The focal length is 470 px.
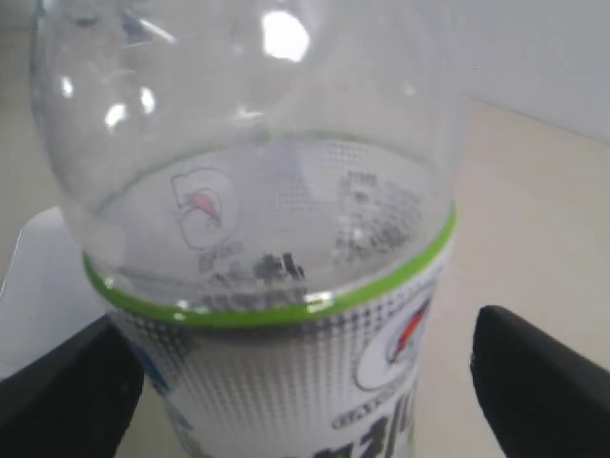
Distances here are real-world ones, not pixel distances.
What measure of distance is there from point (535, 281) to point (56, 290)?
309 millimetres

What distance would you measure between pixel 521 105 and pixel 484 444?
41.2 cm

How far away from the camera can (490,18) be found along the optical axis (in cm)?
52.1

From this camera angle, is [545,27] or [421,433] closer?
[421,433]

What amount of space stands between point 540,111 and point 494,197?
0.190 metres

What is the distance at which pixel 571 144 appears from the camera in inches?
16.80

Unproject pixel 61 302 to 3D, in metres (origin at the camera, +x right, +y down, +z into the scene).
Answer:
(-0.159, 0.060, 0.312)

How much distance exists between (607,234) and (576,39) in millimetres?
224

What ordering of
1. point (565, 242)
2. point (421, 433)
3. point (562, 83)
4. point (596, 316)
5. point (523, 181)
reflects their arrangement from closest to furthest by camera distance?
point (421, 433), point (596, 316), point (565, 242), point (523, 181), point (562, 83)

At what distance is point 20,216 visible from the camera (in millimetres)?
431

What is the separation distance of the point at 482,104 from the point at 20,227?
48.6 cm

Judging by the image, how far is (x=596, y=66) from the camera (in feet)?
1.399

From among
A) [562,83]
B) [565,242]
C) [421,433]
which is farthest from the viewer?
[562,83]

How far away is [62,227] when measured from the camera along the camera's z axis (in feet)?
1.308

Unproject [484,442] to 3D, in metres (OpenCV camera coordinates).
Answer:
(0.076, 0.096, 0.199)

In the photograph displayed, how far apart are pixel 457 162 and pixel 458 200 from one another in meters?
0.072

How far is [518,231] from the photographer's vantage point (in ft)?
1.053

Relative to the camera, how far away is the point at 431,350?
24.3 cm

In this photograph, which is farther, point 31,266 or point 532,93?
point 532,93

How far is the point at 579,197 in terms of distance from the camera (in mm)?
348

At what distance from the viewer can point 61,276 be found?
0.339 m

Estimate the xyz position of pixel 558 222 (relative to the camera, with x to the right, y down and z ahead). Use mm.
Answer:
(174, 7, 325)

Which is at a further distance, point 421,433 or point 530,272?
point 530,272
